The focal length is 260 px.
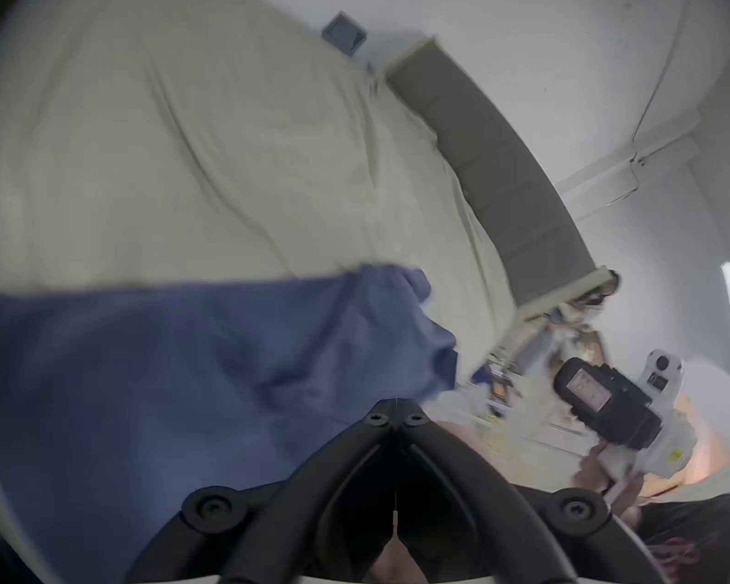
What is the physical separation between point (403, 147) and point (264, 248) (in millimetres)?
576

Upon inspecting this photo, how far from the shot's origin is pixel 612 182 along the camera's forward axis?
2.292 meters

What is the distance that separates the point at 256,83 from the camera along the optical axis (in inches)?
11.42

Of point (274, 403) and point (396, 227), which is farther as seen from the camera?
point (396, 227)

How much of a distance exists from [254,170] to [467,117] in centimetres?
82.2

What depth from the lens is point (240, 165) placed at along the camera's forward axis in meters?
0.234

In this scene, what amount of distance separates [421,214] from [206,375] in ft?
1.647

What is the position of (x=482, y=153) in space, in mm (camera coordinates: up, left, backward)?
(453, -373, -714)

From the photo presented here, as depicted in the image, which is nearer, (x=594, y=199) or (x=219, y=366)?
(x=219, y=366)

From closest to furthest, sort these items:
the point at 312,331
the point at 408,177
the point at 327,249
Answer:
the point at 312,331, the point at 327,249, the point at 408,177

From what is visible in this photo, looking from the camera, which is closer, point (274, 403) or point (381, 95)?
point (274, 403)

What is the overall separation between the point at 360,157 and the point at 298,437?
429mm

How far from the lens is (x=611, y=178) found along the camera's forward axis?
90.56 inches

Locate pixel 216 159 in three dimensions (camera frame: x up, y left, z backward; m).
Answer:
(0.127, 0.149, -0.211)

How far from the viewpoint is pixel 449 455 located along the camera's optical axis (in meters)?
0.061

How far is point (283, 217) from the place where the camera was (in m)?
0.260

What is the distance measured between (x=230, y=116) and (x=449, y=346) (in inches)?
15.17

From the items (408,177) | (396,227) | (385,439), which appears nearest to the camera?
(385,439)

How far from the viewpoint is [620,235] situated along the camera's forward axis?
2321 millimetres

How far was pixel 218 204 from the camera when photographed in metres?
0.203

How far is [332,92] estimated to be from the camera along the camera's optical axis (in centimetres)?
47.0

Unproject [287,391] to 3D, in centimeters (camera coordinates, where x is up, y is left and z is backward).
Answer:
(-7.5, 6.0, -18.7)

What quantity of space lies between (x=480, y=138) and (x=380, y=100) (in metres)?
0.355
